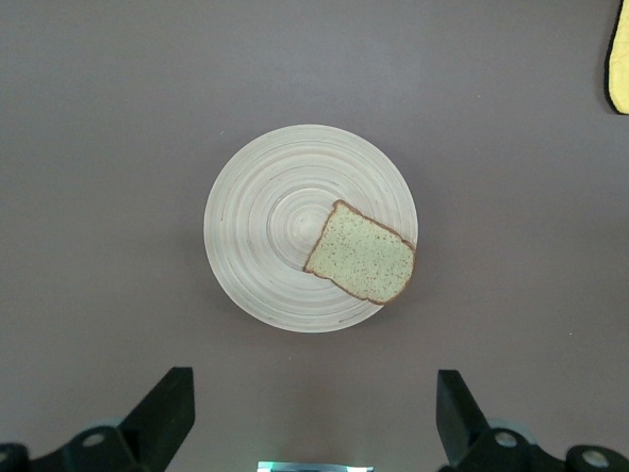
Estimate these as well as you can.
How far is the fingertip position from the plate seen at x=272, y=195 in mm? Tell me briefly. Straight-line range from the fingertips to the plate: 450 mm.
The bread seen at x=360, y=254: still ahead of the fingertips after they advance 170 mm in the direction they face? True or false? True
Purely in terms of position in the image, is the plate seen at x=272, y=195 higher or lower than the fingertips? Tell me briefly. In the image, the plate seen at x=272, y=195 appears higher than the fingertips.
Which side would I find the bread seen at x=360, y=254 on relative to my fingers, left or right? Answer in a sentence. Compared with the jaws, the bread seen at x=360, y=254 is off to the right.
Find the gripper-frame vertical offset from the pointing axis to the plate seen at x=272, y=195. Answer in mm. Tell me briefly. Go 61 mm up.
